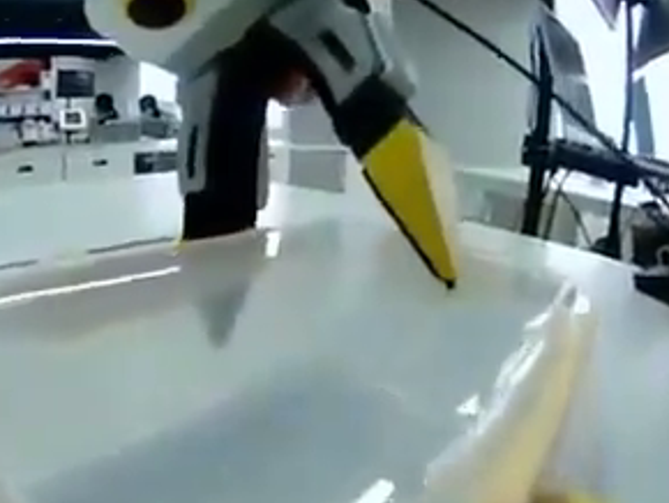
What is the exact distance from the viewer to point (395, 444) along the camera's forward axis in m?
0.193

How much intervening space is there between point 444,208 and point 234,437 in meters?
0.117

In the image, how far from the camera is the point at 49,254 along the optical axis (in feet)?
1.387

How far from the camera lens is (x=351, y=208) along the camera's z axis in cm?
80.6

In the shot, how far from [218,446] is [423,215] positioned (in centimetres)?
11.4

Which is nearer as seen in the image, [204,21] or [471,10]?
[204,21]

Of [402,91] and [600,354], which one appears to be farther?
[600,354]

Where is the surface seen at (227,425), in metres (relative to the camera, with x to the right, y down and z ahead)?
(-0.041, 0.071, 0.185)

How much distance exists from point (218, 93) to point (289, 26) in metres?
0.053

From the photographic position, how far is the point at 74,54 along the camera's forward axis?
187.69 inches

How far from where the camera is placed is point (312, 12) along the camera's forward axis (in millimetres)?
174

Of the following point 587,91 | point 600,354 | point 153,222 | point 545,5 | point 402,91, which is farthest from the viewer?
point 587,91

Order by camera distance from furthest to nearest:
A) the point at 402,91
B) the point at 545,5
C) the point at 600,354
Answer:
the point at 545,5 > the point at 600,354 > the point at 402,91

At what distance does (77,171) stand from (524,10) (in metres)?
4.675

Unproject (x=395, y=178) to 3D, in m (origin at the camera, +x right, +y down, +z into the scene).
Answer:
(0.021, -0.024, 0.160)

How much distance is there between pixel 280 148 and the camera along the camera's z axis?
3.461 m

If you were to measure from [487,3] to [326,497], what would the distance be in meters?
5.666

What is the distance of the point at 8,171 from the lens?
6.450ft

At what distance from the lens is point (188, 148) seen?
220mm

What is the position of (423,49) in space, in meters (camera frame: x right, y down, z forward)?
(1.133, -2.319, 5.287)

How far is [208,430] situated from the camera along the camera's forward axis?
0.589 feet

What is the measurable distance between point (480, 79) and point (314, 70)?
5.362 m

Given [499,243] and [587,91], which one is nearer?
[499,243]
